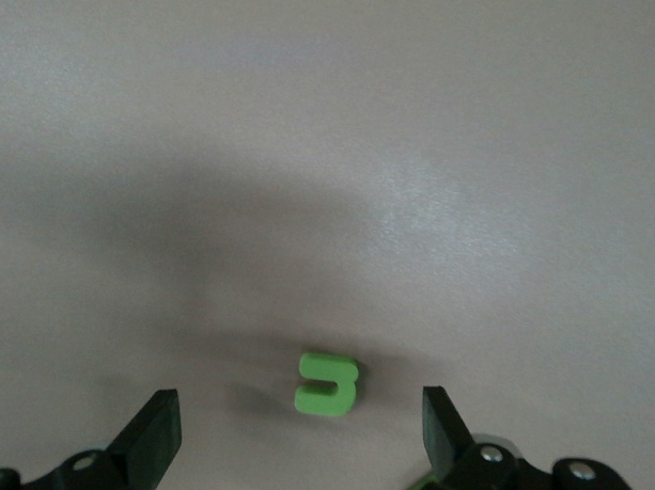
Prompt: What depth would a depth sensor at the camera report for the green letter at (347, 390) (centimetres)? Roughly is fine.
Response: Somewhere near 17 centimeters.

Prompt: Depth to the surface at (418, 66), please. (in centimetres) Roughly is fine.
Response: It's about 17 centimeters away.

Prompt: Straight-line distance, the surface at (567, 423) to the green letter at (347, 390) (centimetres)? Roughly is fine.
Response: My estimate is 10 centimeters.

Prompt: From the camera, how far is the surface at (150, 317) (centimetres)? Roughly is fine.
Response: 17 centimeters or so.

